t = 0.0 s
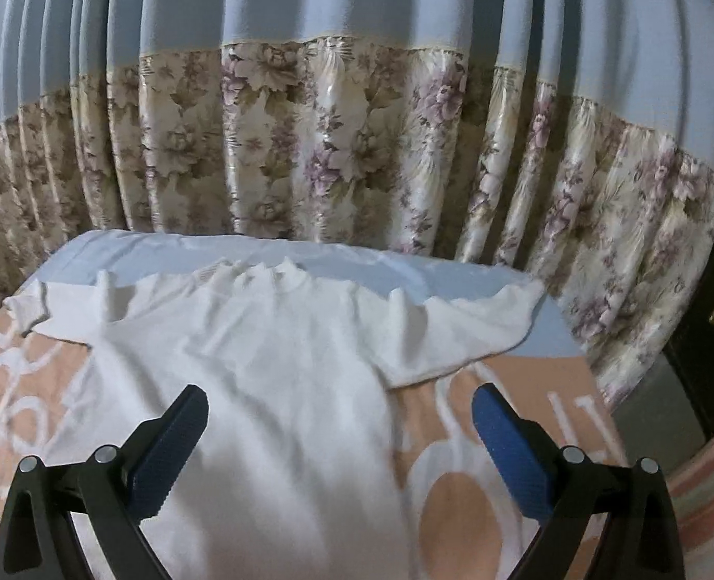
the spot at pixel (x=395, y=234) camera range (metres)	0.750
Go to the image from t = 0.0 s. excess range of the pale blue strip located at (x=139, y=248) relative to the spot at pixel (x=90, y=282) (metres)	0.096
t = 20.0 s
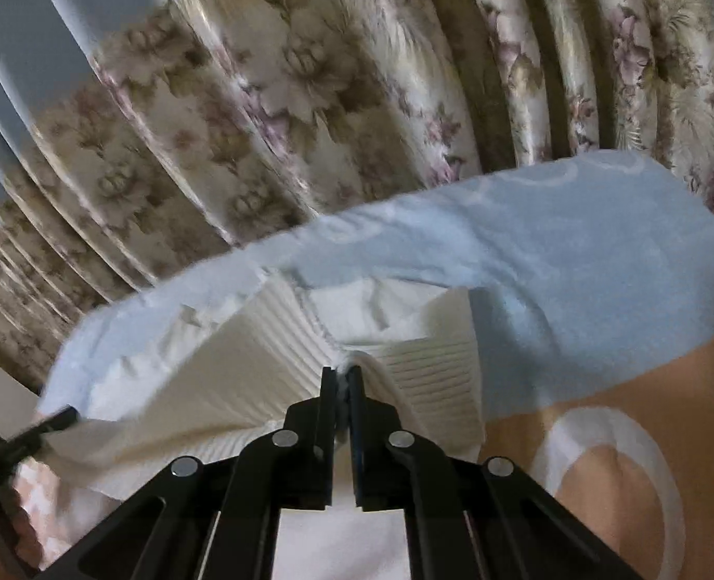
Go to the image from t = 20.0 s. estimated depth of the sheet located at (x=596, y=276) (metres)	0.180
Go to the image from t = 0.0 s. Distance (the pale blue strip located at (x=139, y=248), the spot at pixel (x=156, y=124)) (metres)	0.307
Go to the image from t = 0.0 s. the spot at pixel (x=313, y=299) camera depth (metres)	0.447
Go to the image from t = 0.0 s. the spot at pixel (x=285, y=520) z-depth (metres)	0.209
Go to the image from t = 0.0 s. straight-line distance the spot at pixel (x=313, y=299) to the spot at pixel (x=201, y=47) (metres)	0.663
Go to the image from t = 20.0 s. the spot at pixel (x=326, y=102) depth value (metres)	0.412
